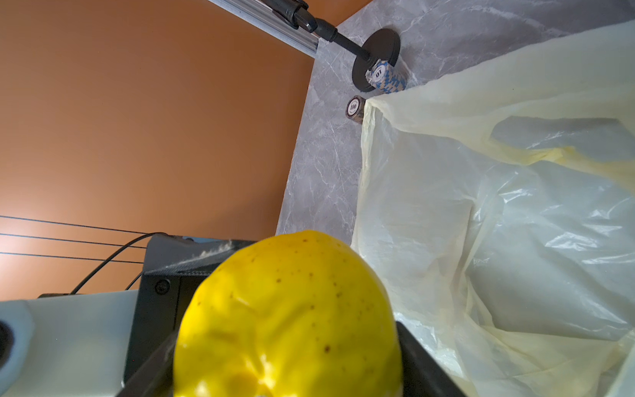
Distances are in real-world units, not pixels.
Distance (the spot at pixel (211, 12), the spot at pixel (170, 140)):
33.6cm
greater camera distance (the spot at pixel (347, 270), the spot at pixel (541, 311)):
the spot at pixel (541, 311)
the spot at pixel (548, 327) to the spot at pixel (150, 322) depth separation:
13.6cm
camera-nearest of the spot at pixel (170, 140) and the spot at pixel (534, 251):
the spot at pixel (534, 251)
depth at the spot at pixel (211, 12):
63.6cm
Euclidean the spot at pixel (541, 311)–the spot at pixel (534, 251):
5.2cm
